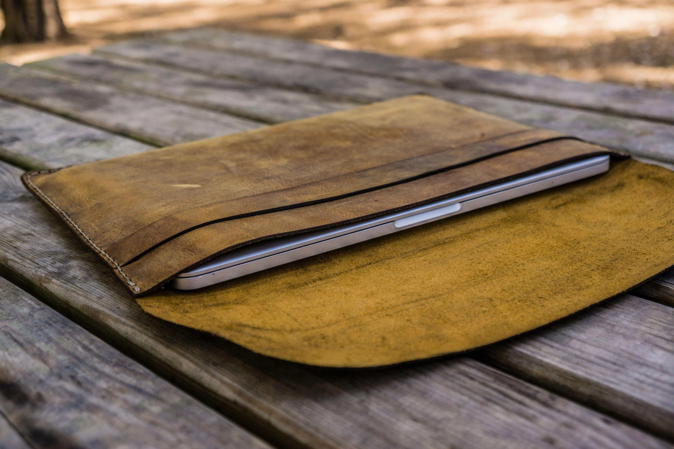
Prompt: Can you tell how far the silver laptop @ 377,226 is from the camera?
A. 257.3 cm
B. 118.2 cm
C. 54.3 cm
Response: C

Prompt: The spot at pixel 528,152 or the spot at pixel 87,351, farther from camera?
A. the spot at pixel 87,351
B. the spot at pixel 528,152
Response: B

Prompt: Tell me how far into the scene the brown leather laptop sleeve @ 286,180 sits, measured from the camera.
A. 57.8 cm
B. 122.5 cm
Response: A

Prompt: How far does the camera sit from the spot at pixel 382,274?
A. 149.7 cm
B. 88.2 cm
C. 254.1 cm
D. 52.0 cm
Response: D

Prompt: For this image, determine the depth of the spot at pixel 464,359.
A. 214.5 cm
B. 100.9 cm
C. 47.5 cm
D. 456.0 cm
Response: C

